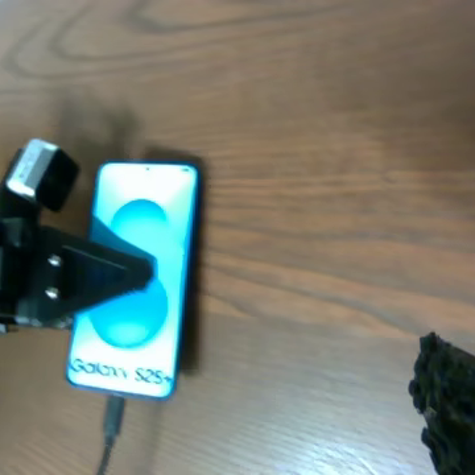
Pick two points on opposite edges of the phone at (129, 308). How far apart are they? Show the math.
Physical span ≈ 16.4 cm
Opposite edges: (118, 392), (150, 162)
Span in the image = sqrt((150 - 118)^2 + (392 - 162)^2) = 232 px
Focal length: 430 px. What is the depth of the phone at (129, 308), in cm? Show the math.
Depth = focal length * physical span / span in the image = 430 * 16.4 / 232 = 30.4 cm
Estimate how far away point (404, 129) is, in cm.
23.2
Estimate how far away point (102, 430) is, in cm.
32.2
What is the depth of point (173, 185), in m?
0.30
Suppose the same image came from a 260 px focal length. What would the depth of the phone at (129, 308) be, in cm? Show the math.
Depth = focal length * physical span / span in the image = 260 * 16.4 / 232 = 18.4 cm
